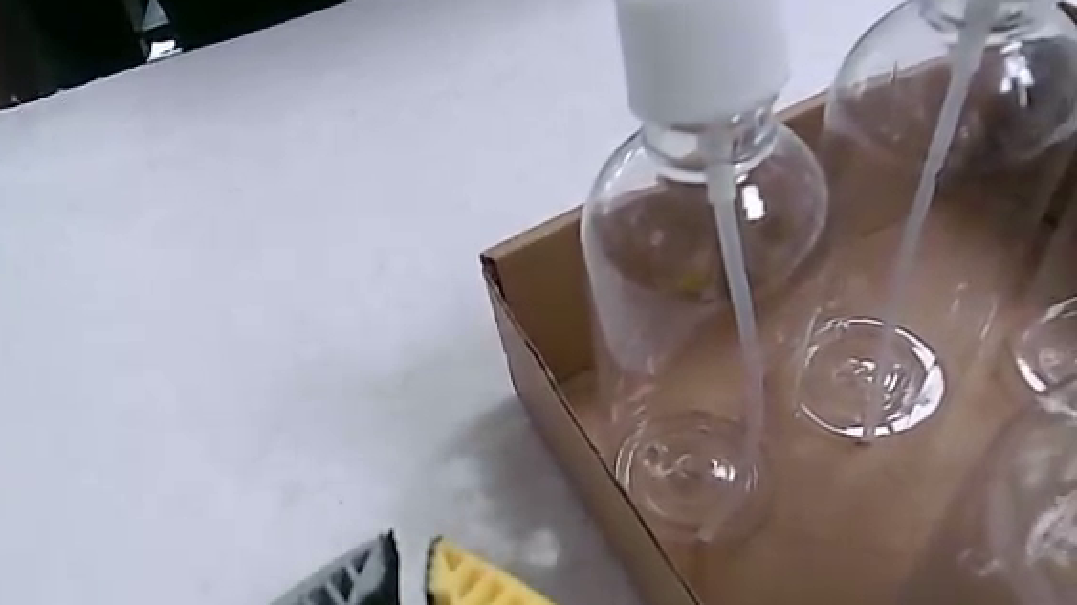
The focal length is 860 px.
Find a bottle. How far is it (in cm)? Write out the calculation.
Pixel: (704, 211)
Edges: (582, 233), (808, 265)
Size in the image = sqrt((808 - 582)^2 + (265 - 233)^2) = 228 px
True size ≈ 3.8 cm
Distance = focal length * true size / size in the image = 860 * 3.8 / 228 = 14.3 cm
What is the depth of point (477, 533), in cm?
21.9
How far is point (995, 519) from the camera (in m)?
0.201
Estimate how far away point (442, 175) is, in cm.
30.8
